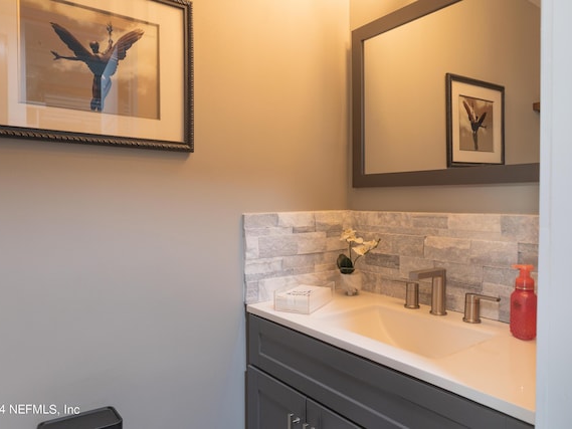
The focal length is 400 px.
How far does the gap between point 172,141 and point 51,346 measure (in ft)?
2.46

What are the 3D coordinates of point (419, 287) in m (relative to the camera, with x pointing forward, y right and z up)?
(1.59, 0.54, -0.30)

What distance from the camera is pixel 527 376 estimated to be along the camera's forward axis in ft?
3.02

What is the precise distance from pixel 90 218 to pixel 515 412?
1.24 metres

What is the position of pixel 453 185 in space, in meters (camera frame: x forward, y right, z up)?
(1.48, 0.63, 0.11)

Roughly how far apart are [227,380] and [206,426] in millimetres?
175

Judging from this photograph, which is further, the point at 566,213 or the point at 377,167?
the point at 377,167

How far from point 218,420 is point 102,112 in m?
1.19

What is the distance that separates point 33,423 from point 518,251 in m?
1.58

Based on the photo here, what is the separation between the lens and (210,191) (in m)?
1.50

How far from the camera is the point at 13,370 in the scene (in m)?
1.15

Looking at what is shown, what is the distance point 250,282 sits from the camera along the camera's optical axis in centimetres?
158

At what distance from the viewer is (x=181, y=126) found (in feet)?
4.64

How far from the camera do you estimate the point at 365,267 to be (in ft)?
5.97

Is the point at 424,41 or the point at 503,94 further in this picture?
the point at 424,41

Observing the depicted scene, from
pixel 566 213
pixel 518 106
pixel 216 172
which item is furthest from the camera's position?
pixel 216 172

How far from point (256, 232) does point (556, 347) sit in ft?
3.61

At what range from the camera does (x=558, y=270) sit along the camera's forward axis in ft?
2.15

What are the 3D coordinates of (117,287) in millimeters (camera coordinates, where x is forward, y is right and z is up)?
(1310, -556, -242)

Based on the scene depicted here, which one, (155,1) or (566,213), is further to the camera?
(155,1)

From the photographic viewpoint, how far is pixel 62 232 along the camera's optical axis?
1.22m

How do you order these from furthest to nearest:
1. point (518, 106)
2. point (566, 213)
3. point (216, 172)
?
1. point (216, 172)
2. point (518, 106)
3. point (566, 213)

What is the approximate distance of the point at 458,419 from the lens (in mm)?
880
